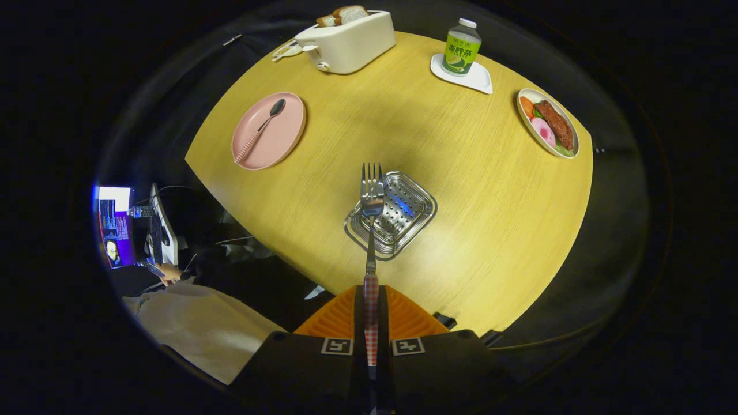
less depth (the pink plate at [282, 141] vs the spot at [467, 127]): spot at [467, 127]
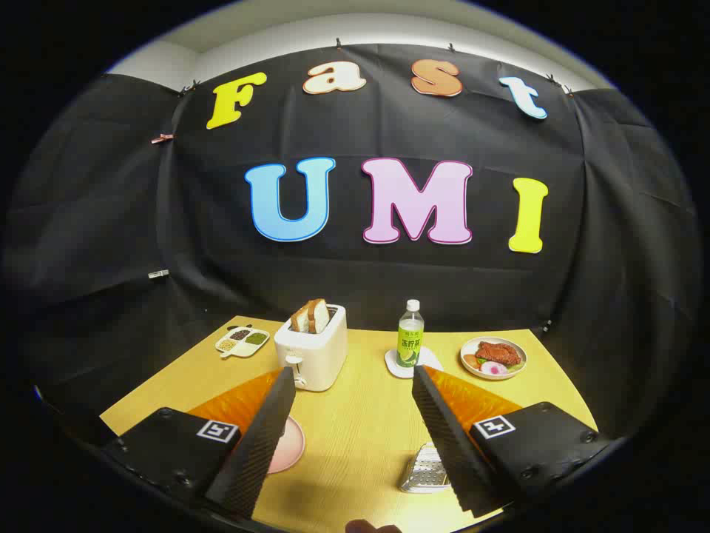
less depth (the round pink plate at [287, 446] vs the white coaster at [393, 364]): round pink plate
